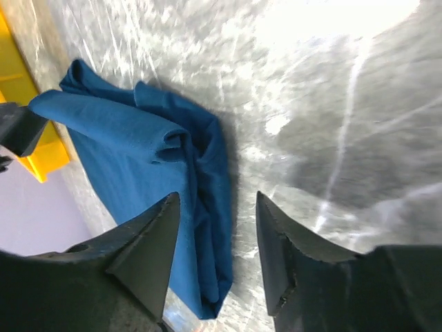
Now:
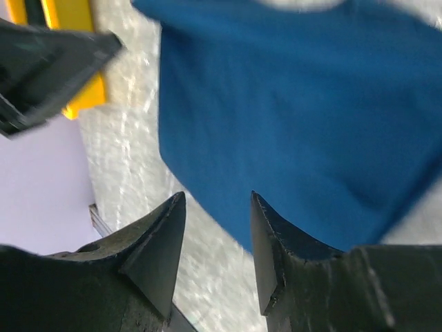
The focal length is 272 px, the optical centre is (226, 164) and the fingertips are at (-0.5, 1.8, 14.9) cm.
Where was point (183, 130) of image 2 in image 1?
[104, 185]
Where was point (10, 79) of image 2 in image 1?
out of view
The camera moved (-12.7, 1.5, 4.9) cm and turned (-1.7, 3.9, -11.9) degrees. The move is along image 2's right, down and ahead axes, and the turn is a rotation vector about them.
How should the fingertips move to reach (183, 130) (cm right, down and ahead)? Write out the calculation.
Match in image 1: (104, 185)
Lens distortion: small
Without the rotation = (104, 185) rotated by (1.7, -3.9, 11.9) degrees = (80, 149)
Disparity in x = 80 - 183 = -103 px
Pixels from centre = 80 - 226 = -146 px
Depth = (focal length * move right - pixels from centre * move ahead) / disparity = (272 * (-12.7) - (-146) * 4.9) / (-103) = (-3454.4 - (-715.4)) / (-103) = -2739 / (-103) = 26.6 cm
Right of the camera = (x - centre x) * depth / focal length = (183 - 226) * 26.6 / 272 = -4.2 cm
Down from the camera = (y - centre y) * depth / focal length = (130 - 164) * 26.6 / 272 = -3.3 cm
From the fingertips = (right, down, depth) - fingertips = (-4.2, -3.3, 26.6) - (-0.5, 1.8, 14.9) = (-3.7, -5.1, 11.7) cm
Would the fingertips close on that exact spot? no
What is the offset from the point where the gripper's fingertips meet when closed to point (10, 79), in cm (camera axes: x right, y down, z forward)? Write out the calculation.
Match in image 1: out of view, so can't triangulate
Depth by eye ≈ 17.8 cm
Right of the camera ≈ -14.3 cm
Down from the camera ≈ -5.7 cm
From the fingertips = (right, down, depth) - fingertips = (-14.3, -5.7, 17.8) - (-0.5, 1.8, 14.9) = (-13.8, -7.5, 2.9) cm
Would the fingertips close on that exact spot? no
